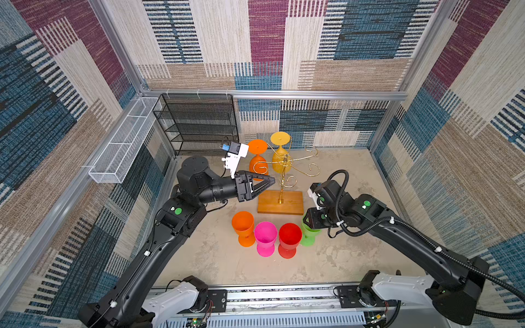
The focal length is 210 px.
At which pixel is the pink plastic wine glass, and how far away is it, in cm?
(266, 233), 81.6 cm
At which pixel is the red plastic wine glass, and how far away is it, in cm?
(290, 234), 78.0 cm
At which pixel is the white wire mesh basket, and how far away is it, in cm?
(112, 166), 71.3 cm
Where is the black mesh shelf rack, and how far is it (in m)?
(184, 117), 1.077 m
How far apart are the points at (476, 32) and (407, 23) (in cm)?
22.1
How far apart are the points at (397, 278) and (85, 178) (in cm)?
95.5
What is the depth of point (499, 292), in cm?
60.3
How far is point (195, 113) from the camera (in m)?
1.07
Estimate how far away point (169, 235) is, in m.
0.43
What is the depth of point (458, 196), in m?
0.71
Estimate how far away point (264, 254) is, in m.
0.86
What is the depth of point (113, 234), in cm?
77.9
